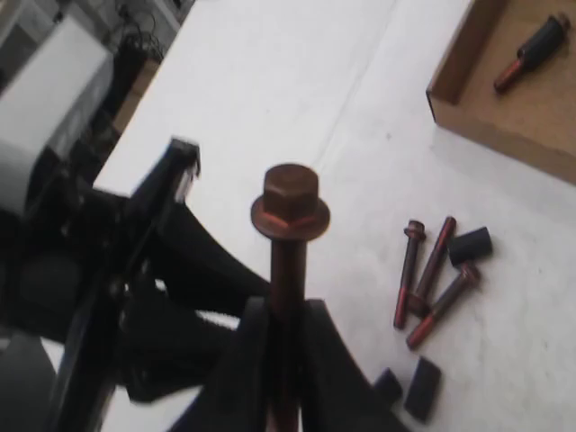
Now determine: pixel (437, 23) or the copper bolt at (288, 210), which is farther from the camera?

Pixel (437, 23) is further away.

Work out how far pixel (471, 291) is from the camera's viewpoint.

Maybe 328 millimeters.

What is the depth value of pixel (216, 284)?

Approximately 225 millimeters.

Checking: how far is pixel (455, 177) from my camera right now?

The camera is 367 millimeters from pixel (455, 177).

